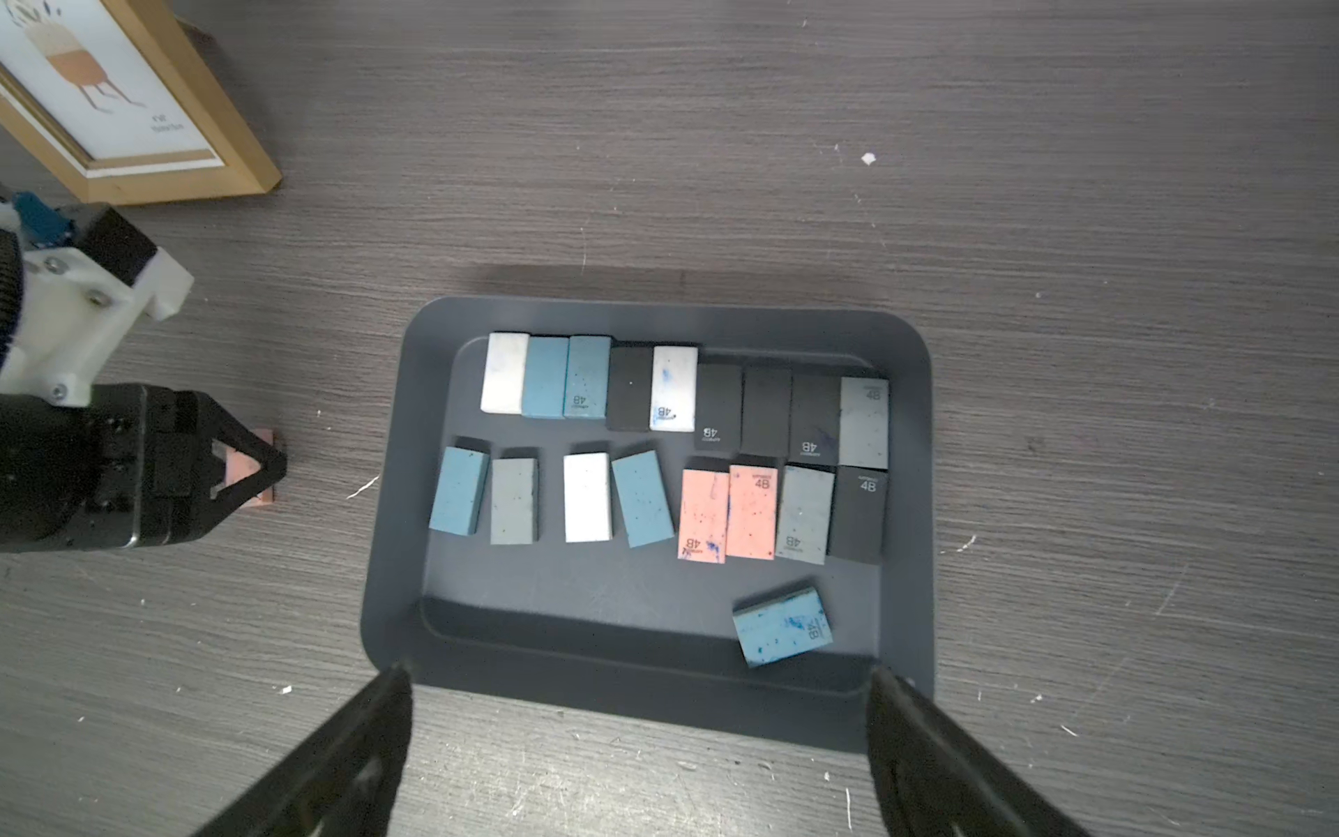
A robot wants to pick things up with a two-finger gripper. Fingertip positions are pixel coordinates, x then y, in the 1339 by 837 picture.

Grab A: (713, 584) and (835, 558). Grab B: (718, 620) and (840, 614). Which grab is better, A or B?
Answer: B

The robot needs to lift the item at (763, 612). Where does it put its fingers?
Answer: [[764, 575], [796, 674]]

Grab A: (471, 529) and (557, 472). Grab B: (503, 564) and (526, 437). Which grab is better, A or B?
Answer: B

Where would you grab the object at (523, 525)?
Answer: [[520, 435], [522, 570]]

